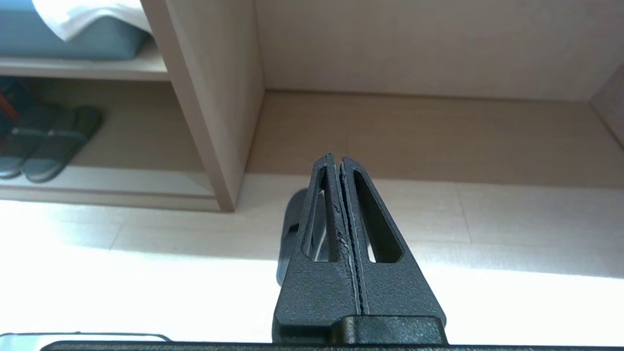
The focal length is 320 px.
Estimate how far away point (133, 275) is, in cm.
73.6
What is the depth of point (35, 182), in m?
0.80
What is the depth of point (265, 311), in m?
0.69
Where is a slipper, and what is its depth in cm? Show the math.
Position in the image: (76, 125)
Endpoints: (30, 180), (92, 106)
Size in the image = √((92 - 30)² + (180 - 106)²) = 97 px
True size ≈ 26.7 cm
Depth = focal length × true size / size in the image = 320 × 26.7 / 97 = 88.1 cm
